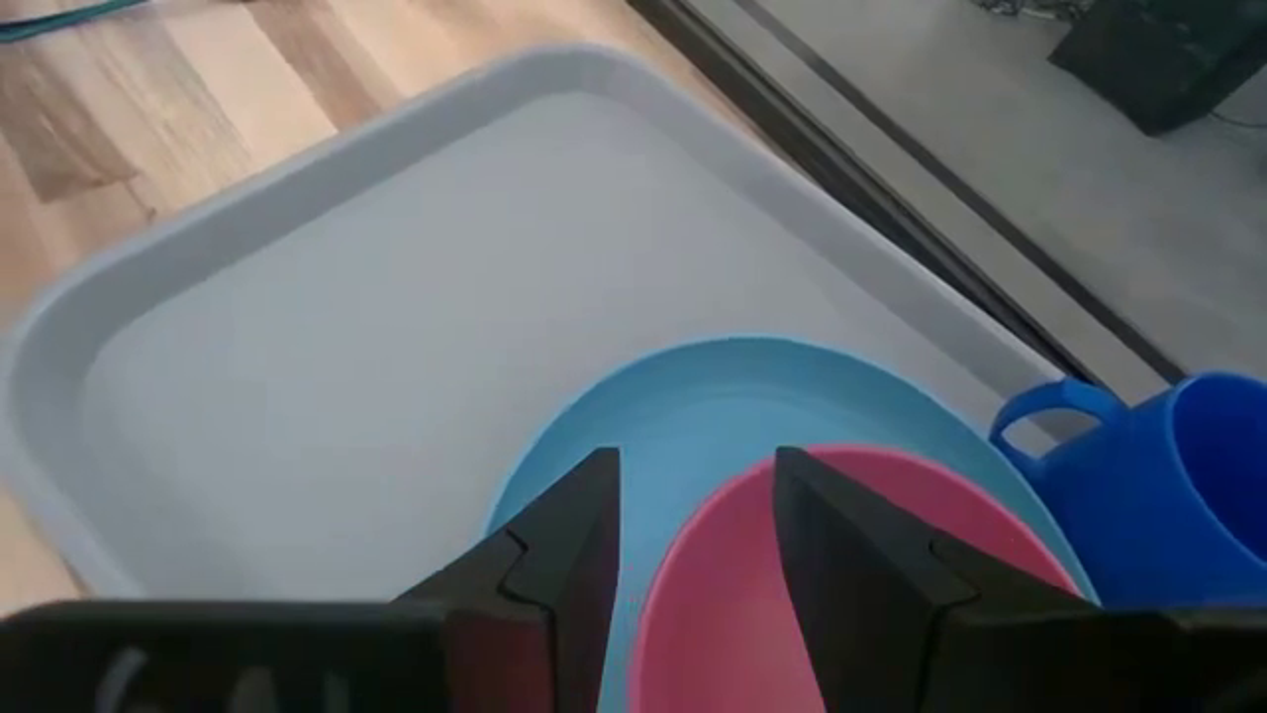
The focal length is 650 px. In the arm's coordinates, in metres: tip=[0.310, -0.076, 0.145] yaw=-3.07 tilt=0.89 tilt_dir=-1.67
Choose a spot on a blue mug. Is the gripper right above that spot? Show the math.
Blue mug: pixel (1208, 466)
Where the gripper would land: (577, 612)
Error right in the image ~ 0.252 m
Error up in the image ~ 0.055 m
Image right, in the arm's axes = (cos(yaw), sin(yaw)) = (cos(-3.07), sin(-3.07)) = (-0.997, -0.072)
Image up, in the arm's axes = (-sin(yaw), cos(yaw)) = (0.072, -0.997)
Move = error right * image right + error up * image up = 0.252 * (-0.997, -0.072) + 0.055 * (0.072, -0.997) = (-0.247, -0.073) m
Goal = tip + move = (0.310, -0.076) + (-0.247, -0.073) = (0.063, -0.149) m
Length of the move = sqrt((-0.247)**2 + (-0.073)**2) = 0.258 m
Lined up (within 0.02 m)? 0.258 >= 0.02, so no
